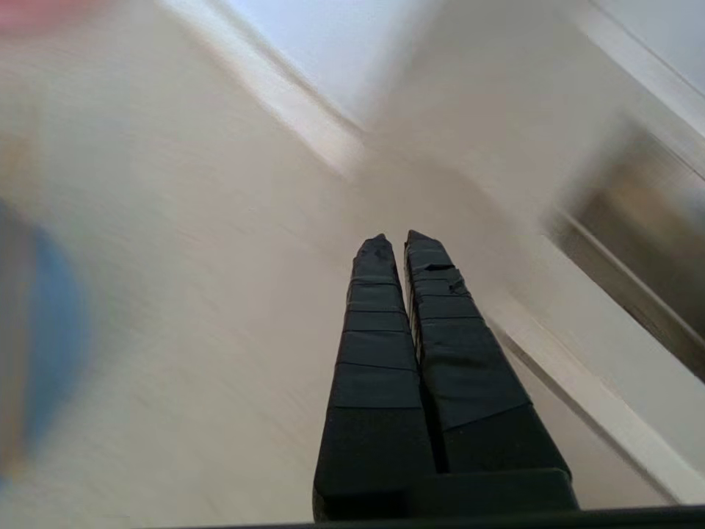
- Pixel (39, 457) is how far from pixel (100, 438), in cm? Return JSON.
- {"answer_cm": 2.8}
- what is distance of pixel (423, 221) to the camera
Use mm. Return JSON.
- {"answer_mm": 414}
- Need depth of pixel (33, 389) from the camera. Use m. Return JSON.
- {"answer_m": 0.255}
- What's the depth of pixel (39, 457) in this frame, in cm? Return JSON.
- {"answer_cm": 24.2}
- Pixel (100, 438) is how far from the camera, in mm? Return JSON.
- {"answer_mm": 254}
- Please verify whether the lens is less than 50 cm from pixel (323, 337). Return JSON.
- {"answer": true}
